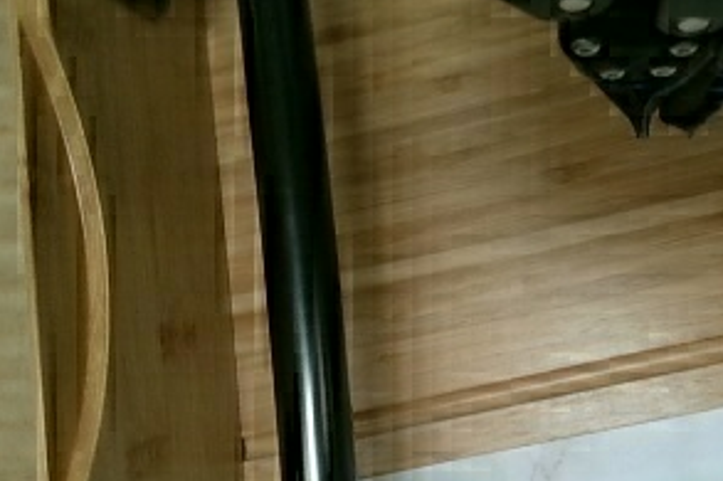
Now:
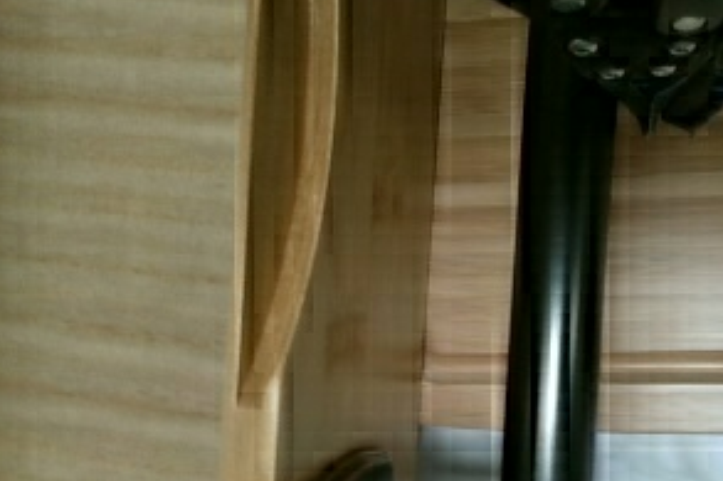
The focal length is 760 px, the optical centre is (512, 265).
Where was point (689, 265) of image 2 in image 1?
hidden
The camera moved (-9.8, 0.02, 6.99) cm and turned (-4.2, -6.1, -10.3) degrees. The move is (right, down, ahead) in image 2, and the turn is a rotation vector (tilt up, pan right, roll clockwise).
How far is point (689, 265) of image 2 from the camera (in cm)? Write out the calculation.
Same point in image 1: hidden, so can't triangulate
Depth by eye ≈ 22.8 cm
